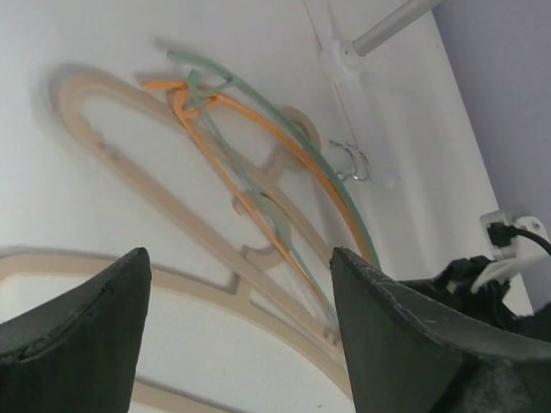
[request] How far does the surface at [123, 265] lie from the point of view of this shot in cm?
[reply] 12.1 centimeters, roughly.
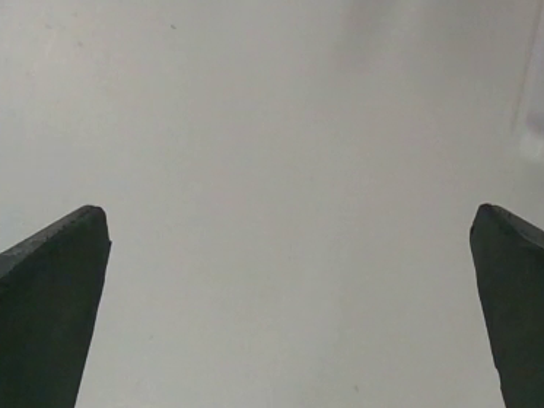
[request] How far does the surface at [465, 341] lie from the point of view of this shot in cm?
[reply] 32.8 centimeters, roughly.
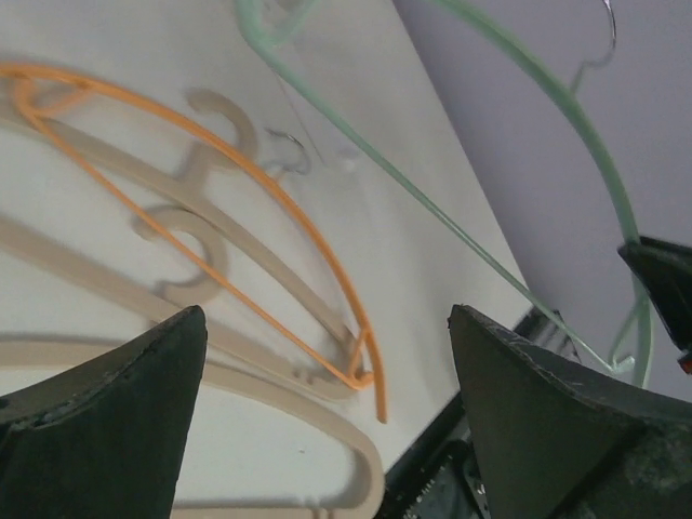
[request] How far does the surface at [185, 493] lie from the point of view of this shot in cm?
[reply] 30.7 centimeters, roughly.
